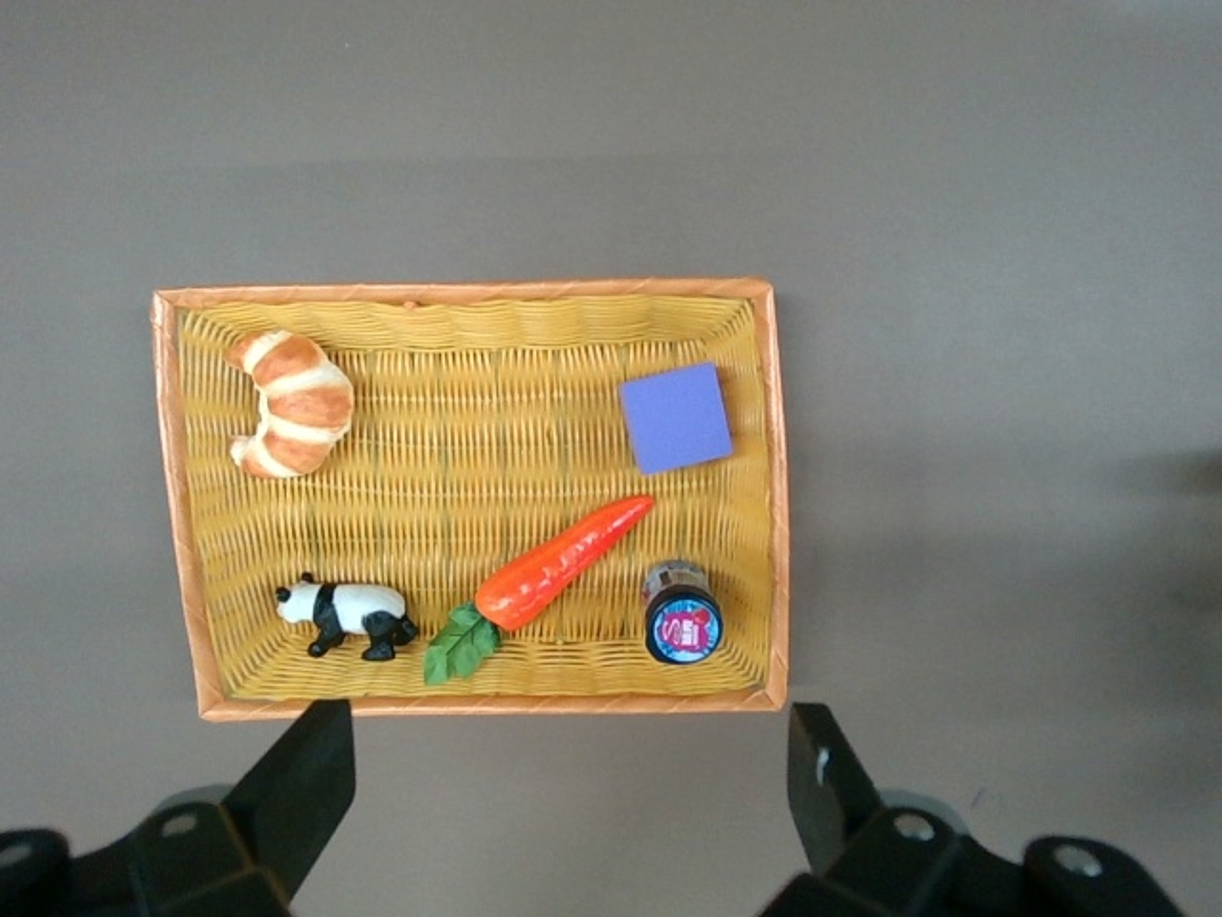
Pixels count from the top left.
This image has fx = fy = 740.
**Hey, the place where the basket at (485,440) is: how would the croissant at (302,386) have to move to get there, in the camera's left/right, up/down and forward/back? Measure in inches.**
Right 4.4 in, down 1.3 in and forward 2.1 in

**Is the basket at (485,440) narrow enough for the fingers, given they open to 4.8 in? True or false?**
False

